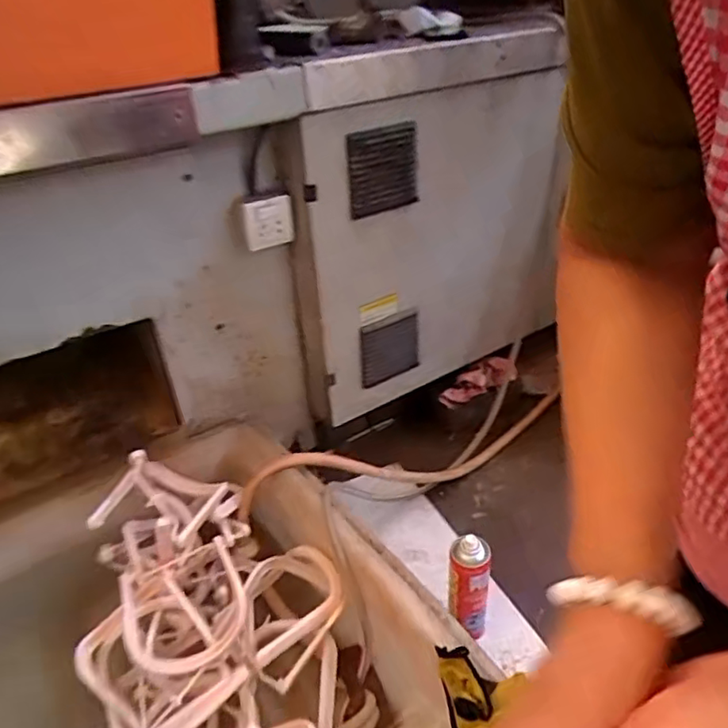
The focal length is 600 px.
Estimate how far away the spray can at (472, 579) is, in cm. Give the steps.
Edges: (479, 536), (473, 638)
True span: about 16.6 cm
Span in the image = sqrt((479 - 473)^2 + (638 - 536)^2) = 102 px
Depth = focal length * true span / span in the image = 600 * 16.6 / 102 = 97.6 cm
